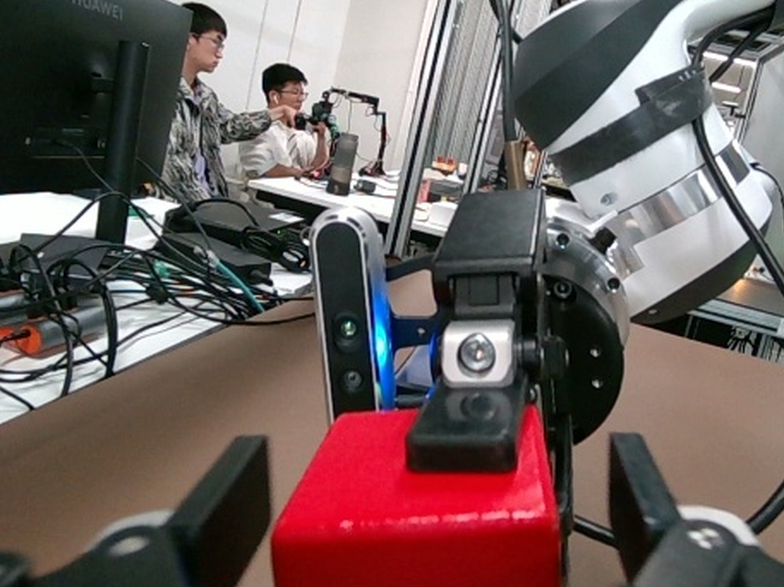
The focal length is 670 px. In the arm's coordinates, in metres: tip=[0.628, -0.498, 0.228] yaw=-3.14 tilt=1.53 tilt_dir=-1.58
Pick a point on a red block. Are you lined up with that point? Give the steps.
Red block: pixel (378, 534)
Where the gripper would land if lowered vertically: (438, 454)
Gap right in the image ≈ -0.009 m
Gap up in the image ≈ -0.041 m
Image right, in the arm's axes = (cos(yaw), sin(yaw)) = (cos(-3.14), sin(-3.14)) = (-1.000, -0.002)
Image up, in the arm's axes = (-sin(yaw), cos(yaw)) = (0.002, -1.000)
Move = gap right × image right + gap up × image up = -0.009 × (-1.000, -0.002) + (-0.041) × (0.002, -1.000) = (0.009, 0.041) m
New position = tip + move = (0.628, -0.498) + (0.009, 0.041) = (0.637, -0.457) m
Length of the move = √(0.009² + 0.041²) = 0.042 m
Lined up (within 0.02 m)? 0.042 ≥ 0.02, so no
